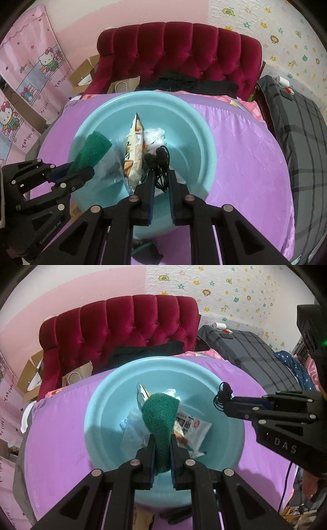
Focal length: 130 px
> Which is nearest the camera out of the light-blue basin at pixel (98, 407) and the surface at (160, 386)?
light-blue basin at pixel (98, 407)
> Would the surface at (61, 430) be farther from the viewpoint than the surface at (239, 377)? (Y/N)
N.
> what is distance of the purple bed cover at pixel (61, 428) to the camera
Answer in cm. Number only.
23.8
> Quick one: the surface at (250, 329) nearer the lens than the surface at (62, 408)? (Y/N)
N.
